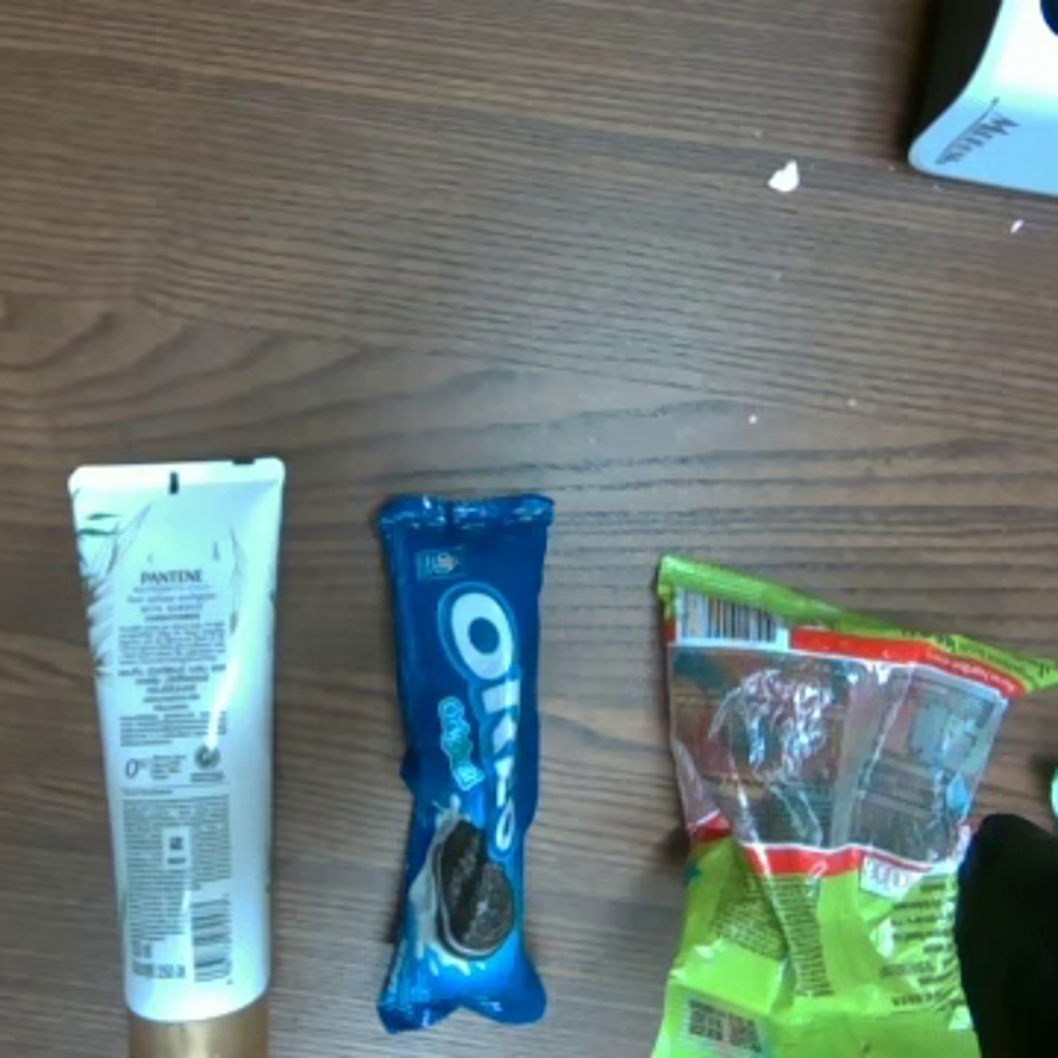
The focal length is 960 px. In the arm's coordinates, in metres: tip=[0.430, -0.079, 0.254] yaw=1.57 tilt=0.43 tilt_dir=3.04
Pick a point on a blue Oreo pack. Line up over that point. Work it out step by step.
Blue Oreo pack: pixel (468, 545)
Going straight down, the gripper lands at: (405, 610)
Error right in the picture ≈ 0.021 m
Error up in the picture ≈ 0.024 m
Picture right, in the arm's axes = (cos(yaw), sin(yaw)) = (cos(1.57), sin(1.57)) = (0.001, 1.000)
Picture up, in the arm's axes = (-sin(yaw), cos(yaw)) = (-1.000, 0.001)
Move = error right × picture right + error up × picture up = 0.021 × (0.001, 1.000) + 0.024 × (-1.000, 0.001) = (-0.024, 0.021) m
New position = tip + move = (0.430, -0.079) + (-0.024, 0.021) = (0.406, -0.058) m
Length of the move = √((-0.024)² + 0.021²) = 0.032 m
Lined up before the move (within 0.02 m)? 0.032 ≥ 0.02, so no
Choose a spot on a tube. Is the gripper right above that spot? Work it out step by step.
Tube: pixel (174, 518)
Going straight down, the gripper lands at: (405, 610)
Error right in the picture ≈ -0.082 m
Error up in the picture ≈ 0.031 m
Picture right, in the arm's axes = (cos(yaw), sin(yaw)) = (cos(1.57), sin(1.57)) = (0.001, 1.000)
Picture up, in the arm's axes = (-sin(yaw), cos(yaw)) = (-1.000, 0.001)
Move = error right × picture right + error up × picture up = -0.082 × (0.001, 1.000) + 0.031 × (-1.000, 0.001) = (-0.031, -0.082) m
New position = tip + move = (0.430, -0.079) + (-0.031, -0.082) = (0.399, -0.161) m
Length of the move = √((-0.031)² + (-0.082)²) = 0.088 m
Lined up (within 0.02 m)? 0.088 ≥ 0.02, so no
